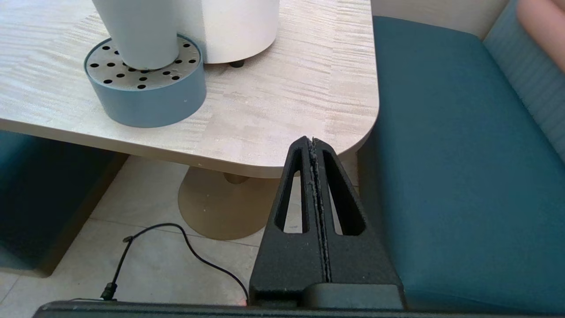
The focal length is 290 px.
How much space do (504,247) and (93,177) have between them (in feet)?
3.857

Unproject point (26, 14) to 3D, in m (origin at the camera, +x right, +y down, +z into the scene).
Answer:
(-0.401, -0.228, 0.439)

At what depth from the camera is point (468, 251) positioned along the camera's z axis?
1.901ft

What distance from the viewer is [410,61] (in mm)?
1032

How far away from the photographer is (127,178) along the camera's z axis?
111.0 cm

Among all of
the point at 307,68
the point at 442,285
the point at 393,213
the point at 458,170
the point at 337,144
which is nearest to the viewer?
the point at 337,144

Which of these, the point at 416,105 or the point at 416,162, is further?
the point at 416,105

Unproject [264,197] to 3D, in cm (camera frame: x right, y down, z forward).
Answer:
(-7.3, 14.0, 108.0)

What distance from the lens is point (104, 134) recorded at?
0.978 ft

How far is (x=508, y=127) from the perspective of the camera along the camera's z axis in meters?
0.846

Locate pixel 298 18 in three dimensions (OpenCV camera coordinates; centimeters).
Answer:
(2.7, -25.6, 51.0)

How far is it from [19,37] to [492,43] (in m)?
1.477

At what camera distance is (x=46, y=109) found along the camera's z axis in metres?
0.314

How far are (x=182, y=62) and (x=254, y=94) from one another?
9.2 cm

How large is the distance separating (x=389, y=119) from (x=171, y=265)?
820mm

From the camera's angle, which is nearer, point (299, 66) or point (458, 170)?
point (299, 66)

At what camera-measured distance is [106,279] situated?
0.877 m

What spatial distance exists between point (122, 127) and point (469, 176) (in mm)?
763

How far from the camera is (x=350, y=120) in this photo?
0.346 m

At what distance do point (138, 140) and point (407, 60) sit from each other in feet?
3.332

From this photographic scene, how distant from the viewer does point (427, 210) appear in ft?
2.084

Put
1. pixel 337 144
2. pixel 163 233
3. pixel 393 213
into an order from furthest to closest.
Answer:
pixel 163 233, pixel 393 213, pixel 337 144

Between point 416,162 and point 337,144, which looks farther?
point 416,162
